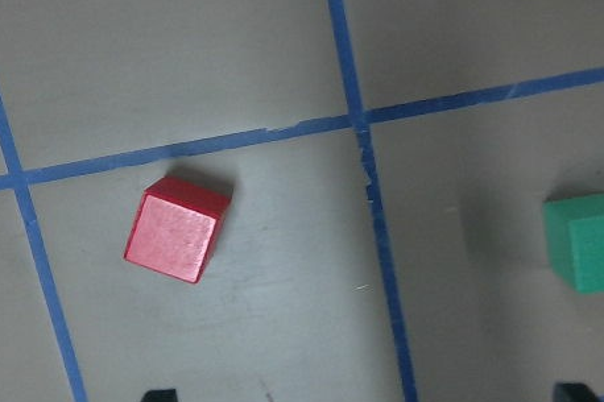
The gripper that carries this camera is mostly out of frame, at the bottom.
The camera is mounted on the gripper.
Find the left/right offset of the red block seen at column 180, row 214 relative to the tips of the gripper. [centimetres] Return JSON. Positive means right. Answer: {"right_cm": -9.6}
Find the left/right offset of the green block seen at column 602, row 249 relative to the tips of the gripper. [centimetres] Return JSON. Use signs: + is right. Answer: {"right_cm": 16.2}
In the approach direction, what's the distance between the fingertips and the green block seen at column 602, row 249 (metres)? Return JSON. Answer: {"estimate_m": 0.216}
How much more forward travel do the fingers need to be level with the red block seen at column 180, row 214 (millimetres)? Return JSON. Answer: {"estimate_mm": 218}
